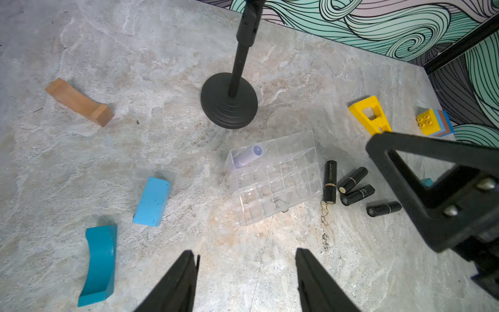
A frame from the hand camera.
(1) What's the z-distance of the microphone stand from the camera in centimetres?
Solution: The distance from the camera to the microphone stand is 32.3 centimeters.
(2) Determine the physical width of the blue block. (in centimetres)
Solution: The real width of the blue block is roughly 3.2 centimeters.
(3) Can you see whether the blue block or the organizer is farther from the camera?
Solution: When the blue block and the organizer are compared by camera distance, the farther is the organizer.
